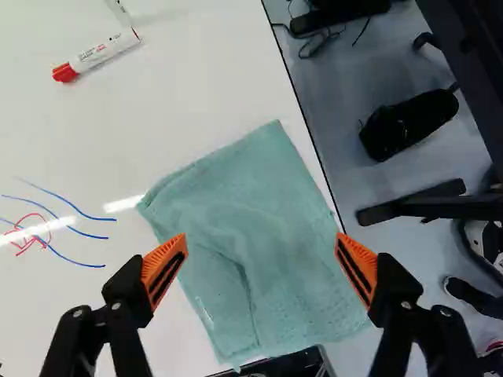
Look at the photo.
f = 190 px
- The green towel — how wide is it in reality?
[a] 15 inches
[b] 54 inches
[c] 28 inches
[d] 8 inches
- d
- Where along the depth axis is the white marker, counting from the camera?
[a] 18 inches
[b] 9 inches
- b
